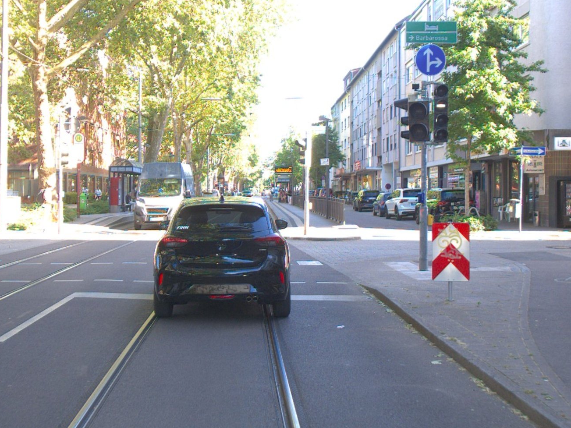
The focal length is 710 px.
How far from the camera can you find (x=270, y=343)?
7.95m

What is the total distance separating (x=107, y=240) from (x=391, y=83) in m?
49.8

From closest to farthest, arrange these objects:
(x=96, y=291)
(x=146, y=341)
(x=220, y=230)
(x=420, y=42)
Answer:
(x=146, y=341)
(x=220, y=230)
(x=96, y=291)
(x=420, y=42)

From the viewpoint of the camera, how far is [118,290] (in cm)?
1090

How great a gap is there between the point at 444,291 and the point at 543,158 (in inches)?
899

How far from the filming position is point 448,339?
23.8ft

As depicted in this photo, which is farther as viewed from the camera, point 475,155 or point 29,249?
point 475,155

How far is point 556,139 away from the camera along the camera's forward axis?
28.2 meters

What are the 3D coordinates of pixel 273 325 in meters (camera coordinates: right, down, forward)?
(-0.14, 1.26, 8.41)

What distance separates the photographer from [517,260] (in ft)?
50.0

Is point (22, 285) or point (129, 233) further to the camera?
point (129, 233)

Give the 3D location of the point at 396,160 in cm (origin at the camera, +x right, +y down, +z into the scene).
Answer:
(1021, -468, 6589)

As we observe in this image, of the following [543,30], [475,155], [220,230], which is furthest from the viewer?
[475,155]

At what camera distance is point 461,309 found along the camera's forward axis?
9048 millimetres

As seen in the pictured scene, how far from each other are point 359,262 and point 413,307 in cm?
648

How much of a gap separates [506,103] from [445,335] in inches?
829

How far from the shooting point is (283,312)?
334 inches

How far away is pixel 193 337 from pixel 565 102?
87.0 feet

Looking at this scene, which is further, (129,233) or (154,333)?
(129,233)

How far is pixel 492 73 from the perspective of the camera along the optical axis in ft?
88.1

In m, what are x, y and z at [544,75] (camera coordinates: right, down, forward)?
(11.05, -5.66, 30.80)

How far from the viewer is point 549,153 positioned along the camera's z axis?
100 ft

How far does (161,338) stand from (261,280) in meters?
1.33
